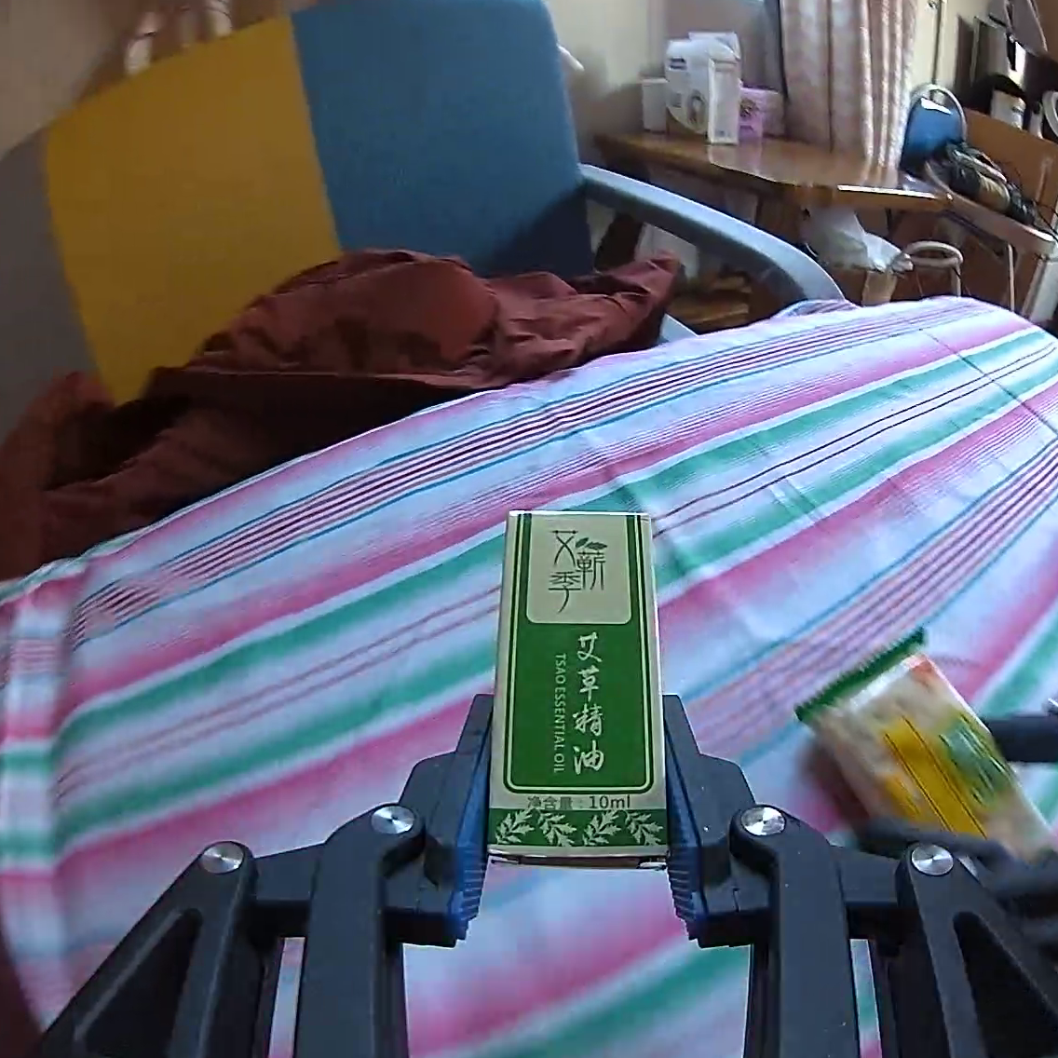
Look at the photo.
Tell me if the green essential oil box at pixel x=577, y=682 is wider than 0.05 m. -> no
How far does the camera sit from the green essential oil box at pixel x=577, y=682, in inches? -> Maybe 3.9 in.
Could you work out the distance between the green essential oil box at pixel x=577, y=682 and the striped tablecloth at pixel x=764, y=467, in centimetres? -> Roughly 21.3 cm in a straight line.
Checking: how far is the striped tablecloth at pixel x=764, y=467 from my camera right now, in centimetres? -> It's roughly 27.8 cm from the lens.
